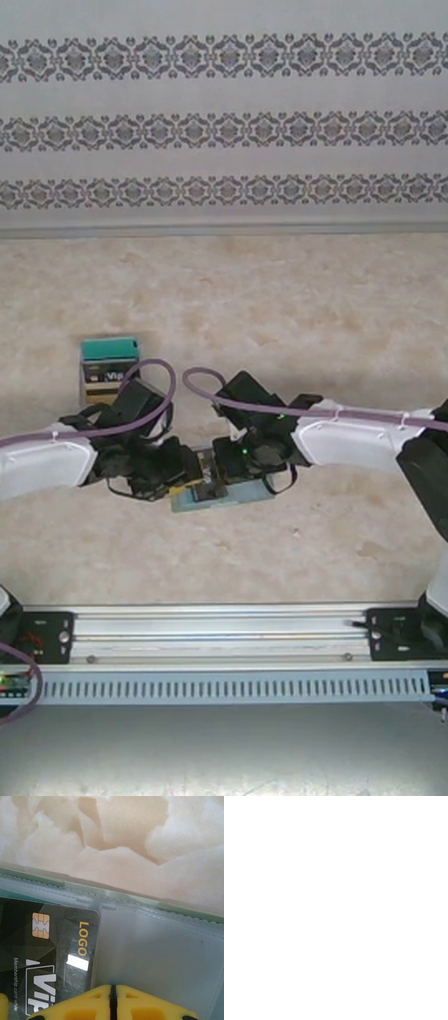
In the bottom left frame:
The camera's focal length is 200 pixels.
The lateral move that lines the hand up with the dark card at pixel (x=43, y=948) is 33 mm to the left.
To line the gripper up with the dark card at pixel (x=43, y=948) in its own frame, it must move 21 mm up.
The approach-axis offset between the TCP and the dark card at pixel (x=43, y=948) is 8 mm.
